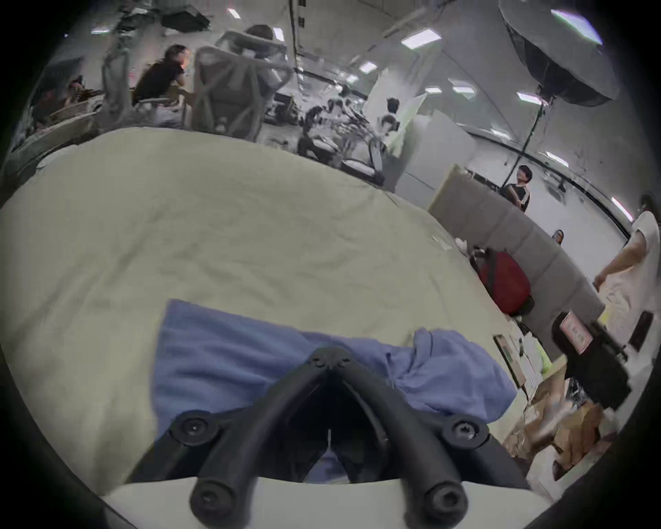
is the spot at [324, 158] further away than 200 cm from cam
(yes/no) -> yes
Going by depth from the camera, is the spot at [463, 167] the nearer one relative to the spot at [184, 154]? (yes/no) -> no
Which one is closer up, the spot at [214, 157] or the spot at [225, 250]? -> the spot at [225, 250]
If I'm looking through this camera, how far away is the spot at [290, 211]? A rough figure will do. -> 39 cm
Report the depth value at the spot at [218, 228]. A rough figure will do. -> 26 cm
